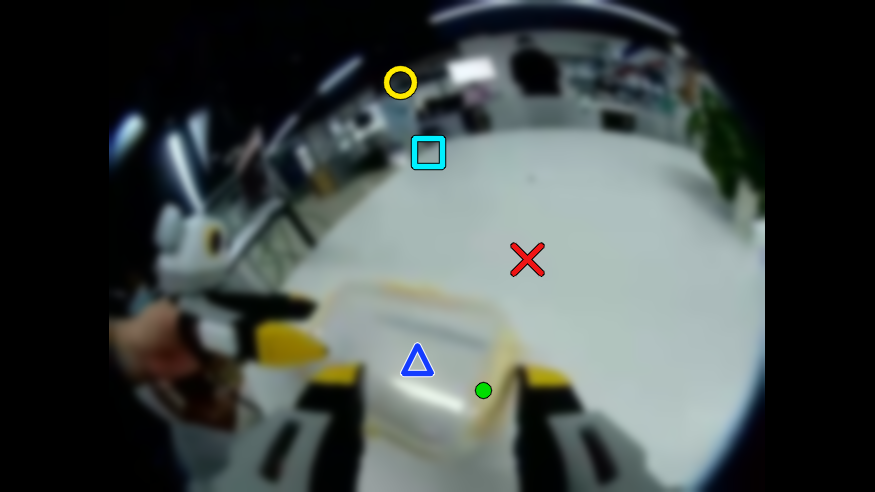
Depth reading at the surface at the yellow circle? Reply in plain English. Close to 357.4 centimetres.
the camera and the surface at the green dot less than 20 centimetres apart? Yes.
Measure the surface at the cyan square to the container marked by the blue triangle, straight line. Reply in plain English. Around 90.3 centimetres.
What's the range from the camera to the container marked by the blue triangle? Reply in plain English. The depth is 20.1 centimetres.
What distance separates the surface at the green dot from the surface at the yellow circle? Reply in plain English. Approximately 547.5 centimetres.
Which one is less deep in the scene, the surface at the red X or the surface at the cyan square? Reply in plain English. Pretty sure it's the surface at the red X.
